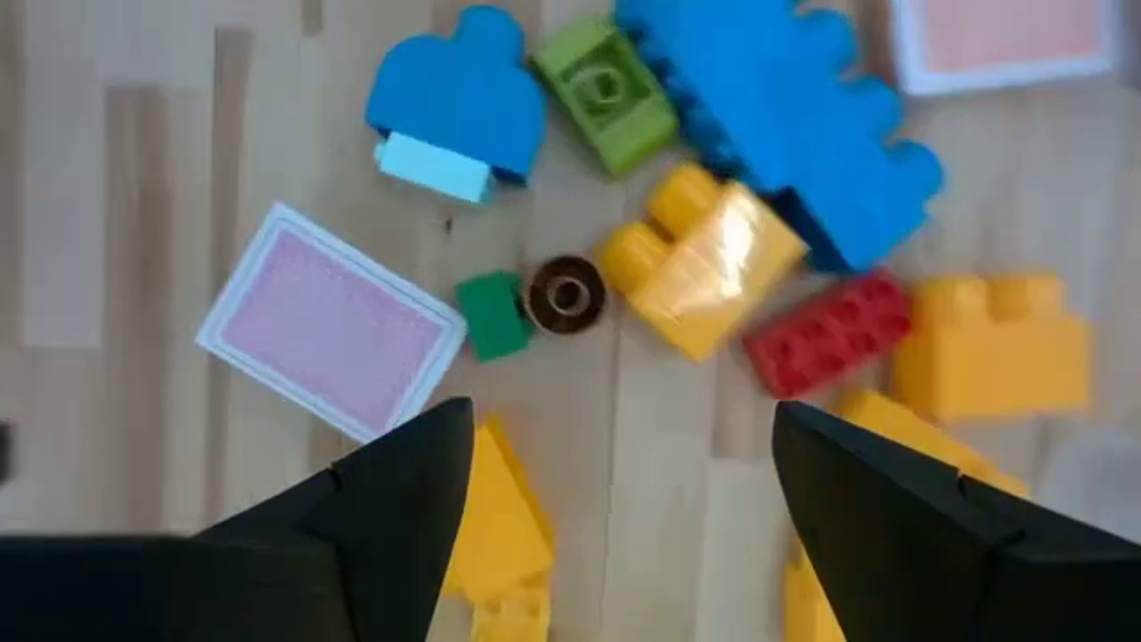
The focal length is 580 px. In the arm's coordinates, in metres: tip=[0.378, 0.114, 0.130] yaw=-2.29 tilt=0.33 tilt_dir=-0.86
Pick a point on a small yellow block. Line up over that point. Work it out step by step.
Small yellow block: at (505, 541)
Spot straight below the gripper: (580, 354)
Error right in the image ≈ -0.031 m
Error up in the image ≈ -0.071 m
Image right, in the arm's axes = (cos(yaw), sin(yaw)) = (cos(-2.29), sin(-2.29)) = (-0.659, -0.752)
Image up, in the arm's axes = (-sin(yaw), cos(yaw)) = (0.752, -0.659)
Move = error right × image right + error up × image up = -0.031 × (-0.659, -0.752) + (-0.071) × (0.752, -0.659) = (-0.033, 0.070) m
New position = tip + move = (0.378, 0.114) + (-0.033, 0.070) = (0.345, 0.184) m
Length of the move = √((-0.033)² + 0.070²) = 0.077 m
Lined up already (within 0.02 m)? 0.077 ≥ 0.02, so no
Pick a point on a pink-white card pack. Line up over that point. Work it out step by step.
Pink-white card pack: at (318, 323)
Spot straight below the gripper: (580, 354)
Error right in the image ≈ -0.108 m
Error up in the image ≈ 0.014 m
Image right, in the arm's axes = (cos(yaw), sin(yaw)) = (cos(-2.29), sin(-2.29)) = (-0.659, -0.752)
Image up, in the arm's axes = (-sin(yaw), cos(yaw)) = (0.752, -0.659)
Move = error right × image right + error up × image up = -0.108 × (-0.659, -0.752) + 0.014 × (0.752, -0.659) = (0.082, 0.072) m
New position = tip + move = (0.378, 0.114) + (0.082, 0.072) = (0.460, 0.186) m
Length of the move = √(0.082² + 0.072²) = 0.109 m
Lined up already (within 0.02 m)? 0.109 ≥ 0.02, so no
